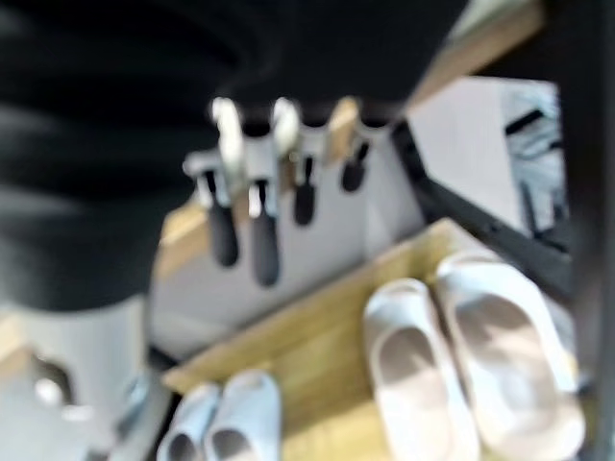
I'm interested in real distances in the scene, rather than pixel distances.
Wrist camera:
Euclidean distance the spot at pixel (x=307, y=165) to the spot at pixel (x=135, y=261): 4.0 in
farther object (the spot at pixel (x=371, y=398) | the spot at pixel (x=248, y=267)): the spot at pixel (x=248, y=267)
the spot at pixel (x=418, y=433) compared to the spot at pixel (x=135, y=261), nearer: the spot at pixel (x=135, y=261)
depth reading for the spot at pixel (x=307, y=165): 6.3 in
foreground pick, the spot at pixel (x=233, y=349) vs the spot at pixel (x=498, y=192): the spot at pixel (x=498, y=192)
